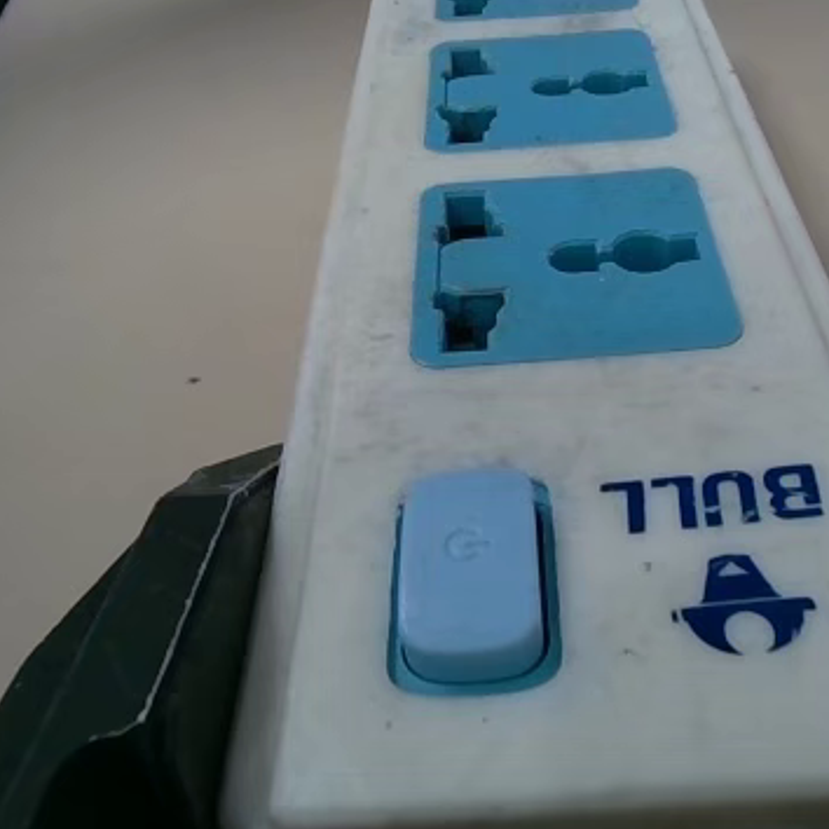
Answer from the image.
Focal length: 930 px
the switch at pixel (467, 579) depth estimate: 67 millimetres.
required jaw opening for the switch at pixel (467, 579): 10 millimetres.
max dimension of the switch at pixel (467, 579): 16 millimetres.
